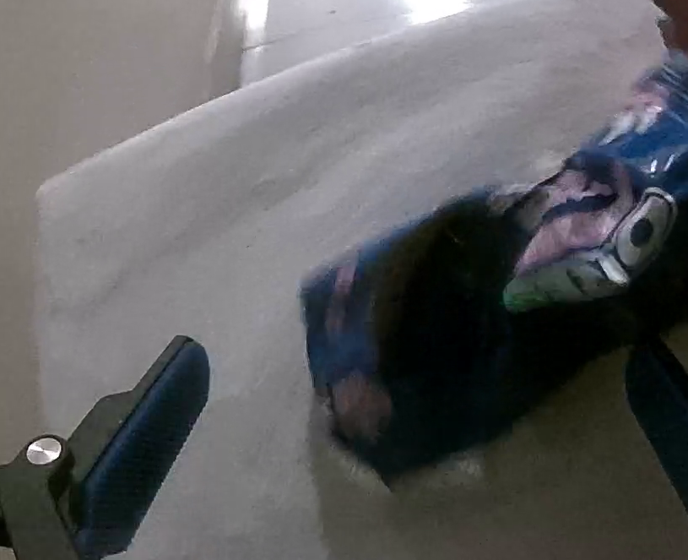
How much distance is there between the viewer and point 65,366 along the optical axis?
177 millimetres

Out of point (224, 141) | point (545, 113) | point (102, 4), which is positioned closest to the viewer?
point (545, 113)

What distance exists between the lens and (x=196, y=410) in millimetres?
113

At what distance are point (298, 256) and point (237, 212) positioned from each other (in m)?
0.030

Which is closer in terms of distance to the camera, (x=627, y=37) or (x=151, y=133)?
(x=627, y=37)

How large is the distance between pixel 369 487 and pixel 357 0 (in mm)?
919

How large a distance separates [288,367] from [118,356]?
6.5cm

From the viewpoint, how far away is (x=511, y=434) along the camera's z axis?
0.137 meters

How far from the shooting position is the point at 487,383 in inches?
4.48

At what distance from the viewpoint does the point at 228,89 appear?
2.585 ft

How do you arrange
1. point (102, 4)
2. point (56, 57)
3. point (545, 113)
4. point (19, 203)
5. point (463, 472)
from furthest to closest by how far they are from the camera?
point (102, 4) > point (56, 57) > point (19, 203) > point (545, 113) > point (463, 472)

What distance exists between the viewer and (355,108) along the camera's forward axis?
187 mm

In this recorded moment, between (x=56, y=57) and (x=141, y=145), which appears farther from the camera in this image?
(x=56, y=57)

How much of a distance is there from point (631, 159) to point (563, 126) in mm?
89

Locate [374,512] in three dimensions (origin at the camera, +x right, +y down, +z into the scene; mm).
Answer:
(7, 67, 138)

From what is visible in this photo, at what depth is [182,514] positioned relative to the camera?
0.149 m

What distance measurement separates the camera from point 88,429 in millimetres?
82

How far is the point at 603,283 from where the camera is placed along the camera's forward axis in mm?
84

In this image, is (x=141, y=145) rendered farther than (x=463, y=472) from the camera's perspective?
Yes

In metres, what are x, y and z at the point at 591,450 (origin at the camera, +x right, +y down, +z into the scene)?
(0.067, 0.050, 0.129)

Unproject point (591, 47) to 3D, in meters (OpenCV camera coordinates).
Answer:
(0.096, -0.090, 0.173)

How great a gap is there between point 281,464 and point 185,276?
0.238ft

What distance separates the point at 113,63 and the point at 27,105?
0.518ft
